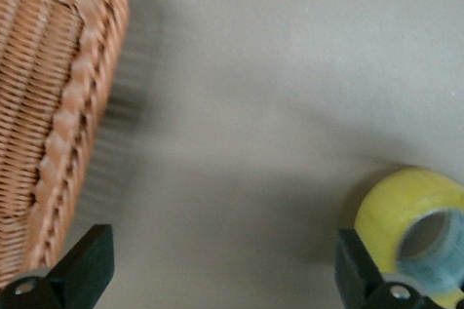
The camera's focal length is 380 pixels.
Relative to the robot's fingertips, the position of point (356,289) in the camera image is lower.
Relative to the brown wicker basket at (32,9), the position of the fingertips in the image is lower.
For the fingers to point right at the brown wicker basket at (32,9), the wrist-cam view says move up.
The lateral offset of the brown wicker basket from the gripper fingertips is 141 millimetres left.
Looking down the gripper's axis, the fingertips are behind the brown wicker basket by 109 millimetres.
